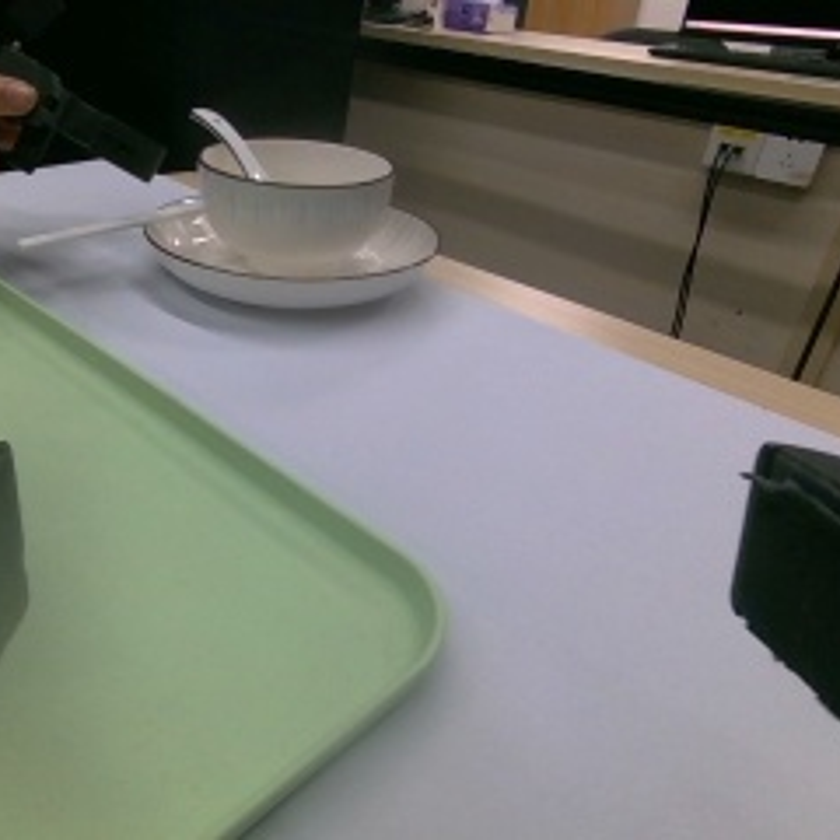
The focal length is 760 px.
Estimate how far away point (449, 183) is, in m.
1.696
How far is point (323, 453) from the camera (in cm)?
31.1
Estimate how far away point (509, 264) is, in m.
1.671
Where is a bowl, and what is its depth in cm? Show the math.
Position in the image: (299, 218)
Endpoints: (204, 204), (386, 204)
Size in the image = 386 - 204 = 182 px
Real size ~ 10.1 cm
Depth = focal length * real size / size in the image = 760 * 10.1 / 182 = 42.2 cm
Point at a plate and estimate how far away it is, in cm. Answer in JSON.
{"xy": [358, 278], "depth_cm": 40.3}
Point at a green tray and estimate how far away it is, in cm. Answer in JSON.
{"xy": [225, 638], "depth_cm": 21.9}
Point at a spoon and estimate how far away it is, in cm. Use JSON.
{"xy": [204, 117], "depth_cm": 46.6}
